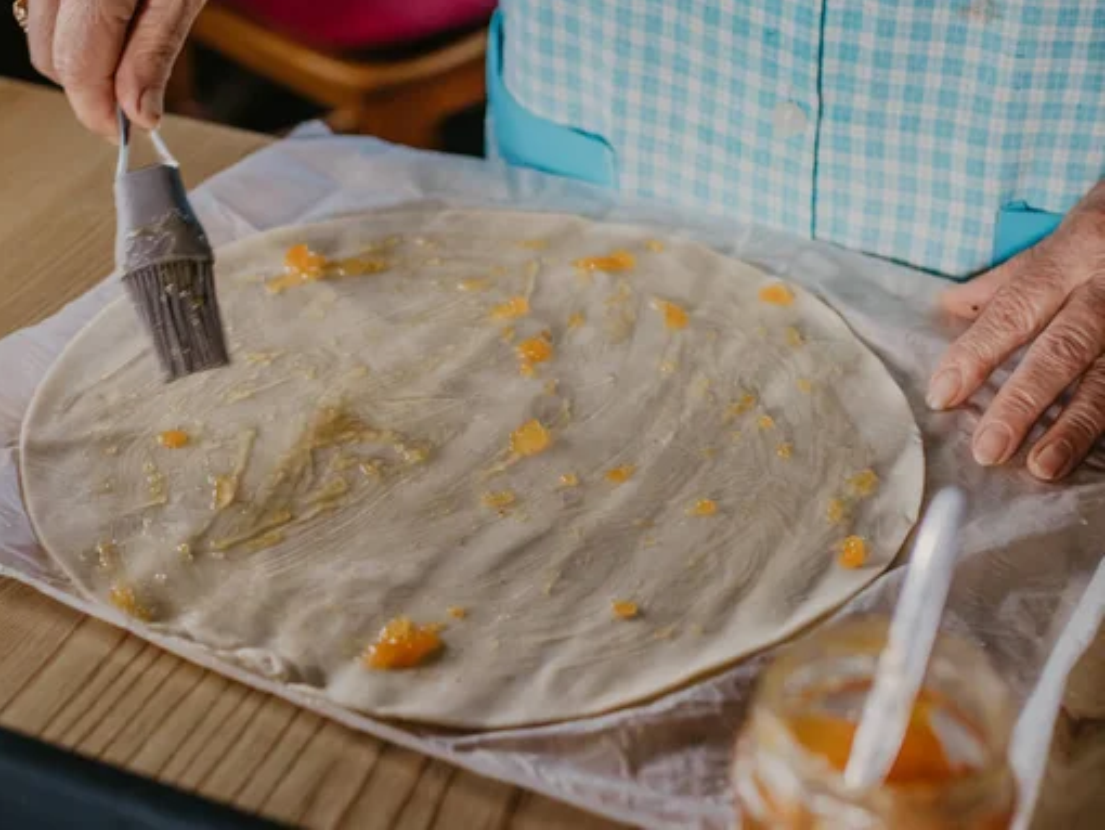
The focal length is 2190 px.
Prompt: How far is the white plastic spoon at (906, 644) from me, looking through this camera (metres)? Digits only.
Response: 0.653

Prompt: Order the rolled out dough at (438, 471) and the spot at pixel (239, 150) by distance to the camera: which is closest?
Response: rolled out dough at (438, 471)

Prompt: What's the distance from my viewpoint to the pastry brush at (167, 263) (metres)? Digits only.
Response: 0.888

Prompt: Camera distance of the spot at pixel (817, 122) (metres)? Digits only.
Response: 1.015

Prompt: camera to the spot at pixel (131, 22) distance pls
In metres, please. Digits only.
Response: 0.921

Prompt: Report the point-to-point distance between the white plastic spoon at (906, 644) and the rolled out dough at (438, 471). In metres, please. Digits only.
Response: 0.275

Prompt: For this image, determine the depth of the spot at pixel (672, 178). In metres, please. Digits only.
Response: 1.078

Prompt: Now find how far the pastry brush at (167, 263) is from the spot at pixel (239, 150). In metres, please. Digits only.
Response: 0.226

